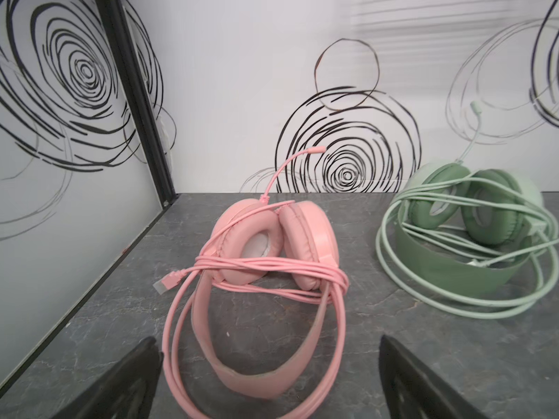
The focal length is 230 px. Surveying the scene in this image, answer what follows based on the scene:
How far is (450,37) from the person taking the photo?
425mm

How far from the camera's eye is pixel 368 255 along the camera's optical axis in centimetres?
35.2

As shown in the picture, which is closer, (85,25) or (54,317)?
(54,317)

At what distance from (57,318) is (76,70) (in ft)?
1.14

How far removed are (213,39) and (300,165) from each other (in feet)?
0.95

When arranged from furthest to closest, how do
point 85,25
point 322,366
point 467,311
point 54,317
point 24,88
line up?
point 85,25 > point 54,317 > point 24,88 > point 467,311 > point 322,366

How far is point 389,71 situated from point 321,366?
47.8 cm

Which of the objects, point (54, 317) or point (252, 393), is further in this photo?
point (54, 317)

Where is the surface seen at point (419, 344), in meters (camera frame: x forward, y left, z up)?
(0.239, -0.139, -0.127)

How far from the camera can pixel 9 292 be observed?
0.27 meters

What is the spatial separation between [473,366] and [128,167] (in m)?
0.58

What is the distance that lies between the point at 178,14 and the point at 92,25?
0.14m

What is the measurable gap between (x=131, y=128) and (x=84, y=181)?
15.5 cm

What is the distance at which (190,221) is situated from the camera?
438 millimetres

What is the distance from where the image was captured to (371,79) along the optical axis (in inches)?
18.24

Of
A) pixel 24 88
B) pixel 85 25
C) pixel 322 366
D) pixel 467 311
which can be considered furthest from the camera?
pixel 85 25

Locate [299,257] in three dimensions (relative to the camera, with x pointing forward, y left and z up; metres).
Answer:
(0.242, -0.020, -0.047)

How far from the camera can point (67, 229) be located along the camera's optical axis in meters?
0.34

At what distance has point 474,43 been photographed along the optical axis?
427 millimetres

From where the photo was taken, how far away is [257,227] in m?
0.27

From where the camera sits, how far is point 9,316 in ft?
0.86

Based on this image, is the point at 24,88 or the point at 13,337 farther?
the point at 24,88

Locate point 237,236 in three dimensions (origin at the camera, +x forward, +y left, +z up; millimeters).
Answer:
(256, 47, -29)
